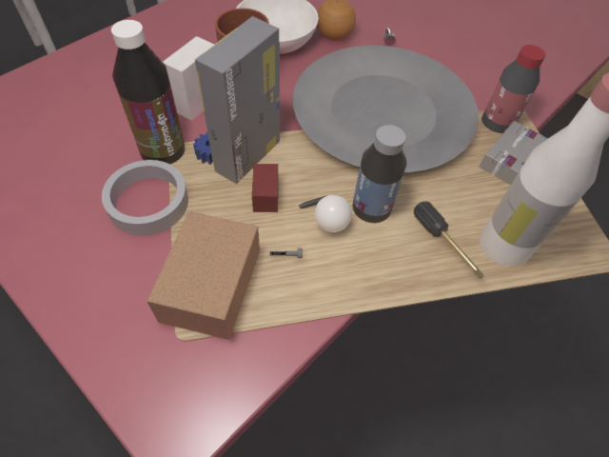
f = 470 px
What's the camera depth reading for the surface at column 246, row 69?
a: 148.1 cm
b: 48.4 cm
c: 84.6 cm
b
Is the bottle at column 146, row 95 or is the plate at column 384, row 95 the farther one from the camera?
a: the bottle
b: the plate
b
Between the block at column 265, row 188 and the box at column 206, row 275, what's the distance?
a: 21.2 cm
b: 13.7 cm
b
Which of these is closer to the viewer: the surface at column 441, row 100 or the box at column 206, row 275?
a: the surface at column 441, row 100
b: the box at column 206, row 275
b
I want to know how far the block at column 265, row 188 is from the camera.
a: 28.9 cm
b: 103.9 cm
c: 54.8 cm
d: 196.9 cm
c
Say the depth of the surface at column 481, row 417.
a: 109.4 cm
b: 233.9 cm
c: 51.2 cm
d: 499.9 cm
a
